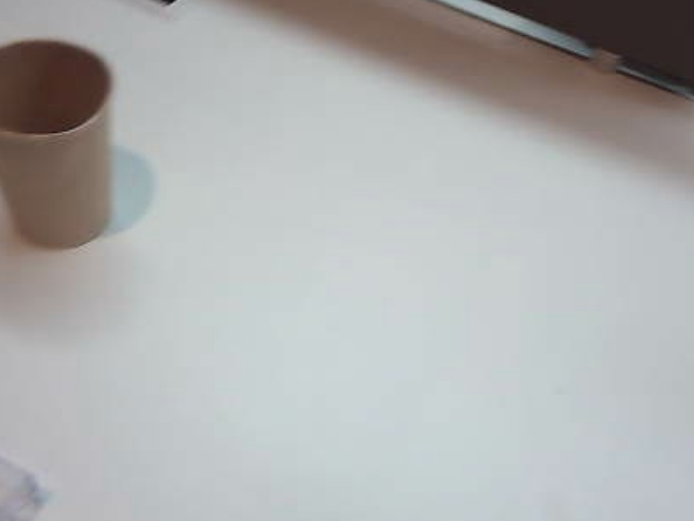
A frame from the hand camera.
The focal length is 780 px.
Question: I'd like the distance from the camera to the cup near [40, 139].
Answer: approximately 37.2 centimeters

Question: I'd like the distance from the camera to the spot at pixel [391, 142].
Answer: approximately 53.8 centimeters

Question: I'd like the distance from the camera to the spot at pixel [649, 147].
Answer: approximately 56.6 centimeters

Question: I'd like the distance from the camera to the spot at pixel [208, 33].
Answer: approximately 59.0 centimeters

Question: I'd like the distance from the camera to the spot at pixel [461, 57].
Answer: approximately 60.9 centimeters

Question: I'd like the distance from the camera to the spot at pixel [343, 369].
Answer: approximately 41.9 centimeters

